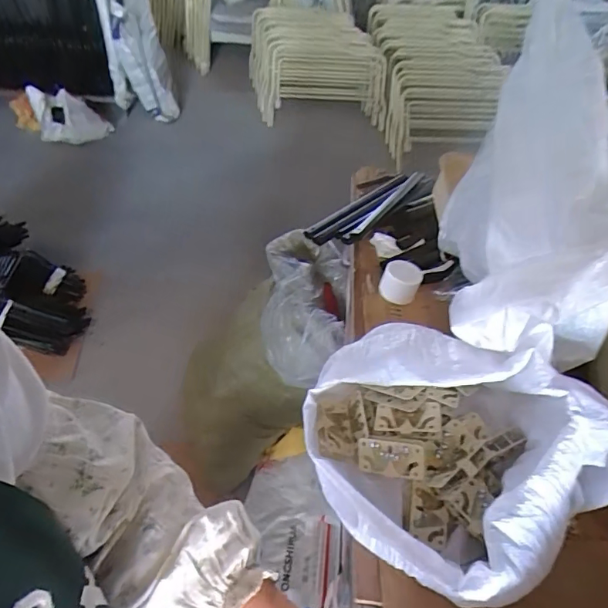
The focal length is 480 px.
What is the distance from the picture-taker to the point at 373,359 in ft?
2.002

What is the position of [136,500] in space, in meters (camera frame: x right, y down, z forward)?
(-0.125, 0.147, 0.358)

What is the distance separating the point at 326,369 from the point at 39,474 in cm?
38.9

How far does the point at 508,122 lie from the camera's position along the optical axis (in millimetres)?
667

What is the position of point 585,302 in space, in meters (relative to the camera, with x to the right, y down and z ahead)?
(0.272, -0.001, 0.463)

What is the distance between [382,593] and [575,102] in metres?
0.593

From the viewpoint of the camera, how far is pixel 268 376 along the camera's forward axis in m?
1.238

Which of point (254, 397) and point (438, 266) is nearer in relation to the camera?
point (438, 266)

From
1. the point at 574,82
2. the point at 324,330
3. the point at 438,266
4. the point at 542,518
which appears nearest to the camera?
the point at 542,518

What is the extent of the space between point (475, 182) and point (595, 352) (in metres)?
0.333

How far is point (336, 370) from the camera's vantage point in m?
0.620

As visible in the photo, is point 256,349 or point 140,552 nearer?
point 140,552

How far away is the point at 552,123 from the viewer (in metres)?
0.594

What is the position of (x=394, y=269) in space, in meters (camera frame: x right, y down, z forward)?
(0.158, -0.060, 0.835)

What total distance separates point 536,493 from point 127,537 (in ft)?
1.197

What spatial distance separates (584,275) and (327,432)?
33.5 centimetres

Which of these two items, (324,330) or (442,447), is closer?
(442,447)

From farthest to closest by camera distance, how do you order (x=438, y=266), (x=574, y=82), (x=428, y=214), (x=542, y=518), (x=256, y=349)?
(x=256, y=349) > (x=428, y=214) > (x=438, y=266) > (x=574, y=82) > (x=542, y=518)

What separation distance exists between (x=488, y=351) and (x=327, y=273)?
0.764 metres

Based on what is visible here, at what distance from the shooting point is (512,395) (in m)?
0.595

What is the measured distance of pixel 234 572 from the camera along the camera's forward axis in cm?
33.6

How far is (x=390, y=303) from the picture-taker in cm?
85.4

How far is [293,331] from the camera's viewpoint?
1212 mm
